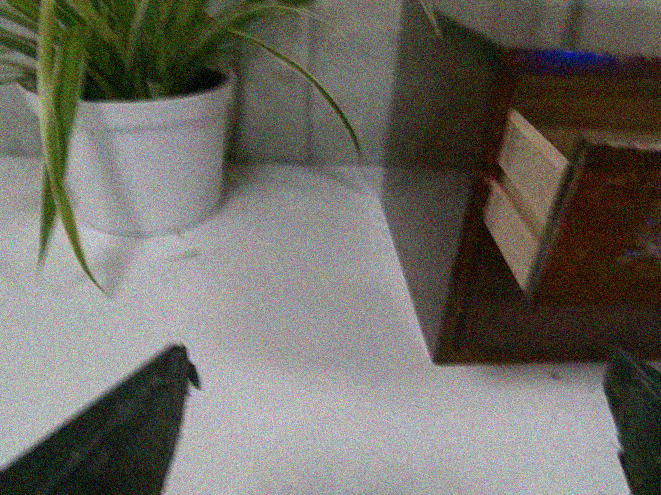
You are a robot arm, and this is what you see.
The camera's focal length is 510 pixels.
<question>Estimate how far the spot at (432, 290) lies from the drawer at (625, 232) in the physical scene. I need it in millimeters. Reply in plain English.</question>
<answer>The distance is about 161 mm.</answer>
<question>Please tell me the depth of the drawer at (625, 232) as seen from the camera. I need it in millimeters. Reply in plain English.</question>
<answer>The camera is 202 mm from the drawer at (625, 232).</answer>
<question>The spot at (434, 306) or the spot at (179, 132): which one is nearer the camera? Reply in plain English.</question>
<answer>It looks like the spot at (434, 306) is nearer.</answer>
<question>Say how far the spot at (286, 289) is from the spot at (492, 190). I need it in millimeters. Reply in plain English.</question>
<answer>That's roughly 204 mm.</answer>
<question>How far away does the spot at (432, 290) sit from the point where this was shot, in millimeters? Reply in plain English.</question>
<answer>Approximately 351 mm.</answer>
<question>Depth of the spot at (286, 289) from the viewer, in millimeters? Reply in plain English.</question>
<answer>Depth: 422 mm.</answer>
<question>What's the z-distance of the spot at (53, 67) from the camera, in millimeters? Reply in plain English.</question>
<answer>The depth is 357 mm.</answer>
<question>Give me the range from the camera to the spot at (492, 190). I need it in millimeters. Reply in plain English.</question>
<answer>It's 276 mm away.</answer>
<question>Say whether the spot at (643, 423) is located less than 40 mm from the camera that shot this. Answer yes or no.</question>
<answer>no</answer>
